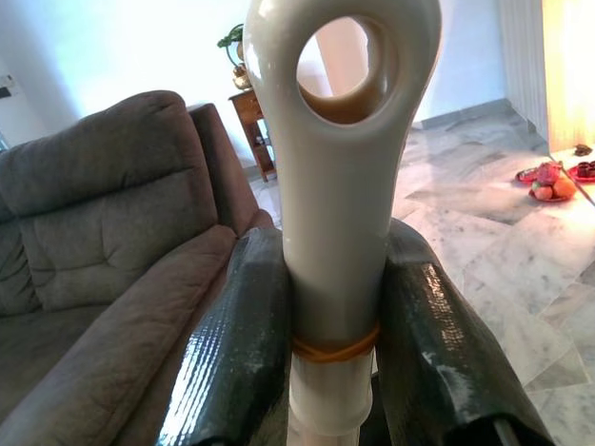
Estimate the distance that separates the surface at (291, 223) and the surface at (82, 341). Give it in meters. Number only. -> 0.906
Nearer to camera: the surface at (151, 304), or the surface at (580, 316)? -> surface at (151, 304)
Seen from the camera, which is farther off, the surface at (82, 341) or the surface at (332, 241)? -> surface at (82, 341)
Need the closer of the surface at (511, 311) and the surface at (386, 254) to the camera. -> surface at (386, 254)
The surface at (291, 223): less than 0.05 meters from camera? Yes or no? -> No
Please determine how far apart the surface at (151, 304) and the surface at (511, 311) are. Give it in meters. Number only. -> 0.971
